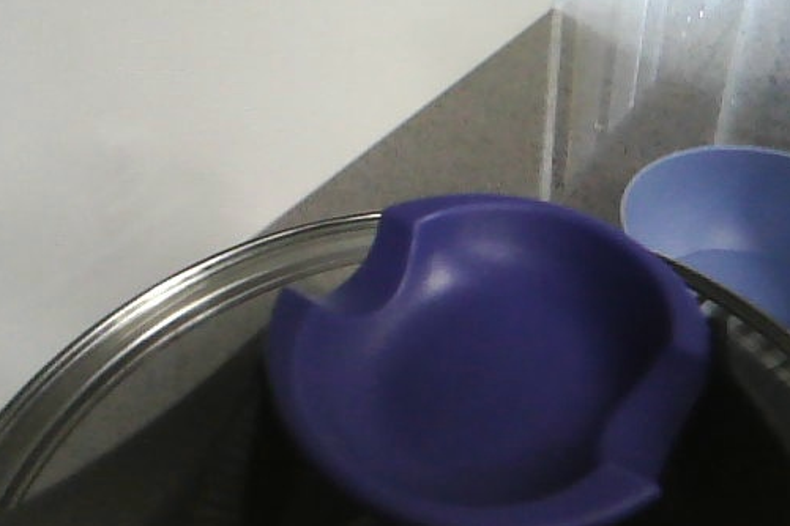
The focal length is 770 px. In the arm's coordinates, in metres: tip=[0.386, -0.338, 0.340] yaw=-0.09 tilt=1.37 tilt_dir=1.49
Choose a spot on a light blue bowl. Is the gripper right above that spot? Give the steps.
Light blue bowl: pixel (789, 230)
Spot straight below the gripper: (495, 371)
Gap right in the picture ≈ 0.169 m
Gap up in the picture ≈ 0.278 m
Picture right, in the arm's axes = (cos(yaw), sin(yaw)) = (cos(-0.09), sin(-0.09)) = (0.996, -0.090)
Picture up, in the arm's axes = (-sin(yaw), cos(yaw)) = (0.090, 0.996)
Move = gap right × picture right + gap up × picture up = 0.169 × (0.996, -0.090) + 0.278 × (0.090, 0.996) = (0.193, 0.262) m
Target = tip + move = (0.386, -0.338) + (0.193, 0.262) = (0.579, -0.076) m
Length of the move = √(0.193² + 0.262²) = 0.325 m
Lined up (within 0.02 m)? 0.325 ≥ 0.02, so no
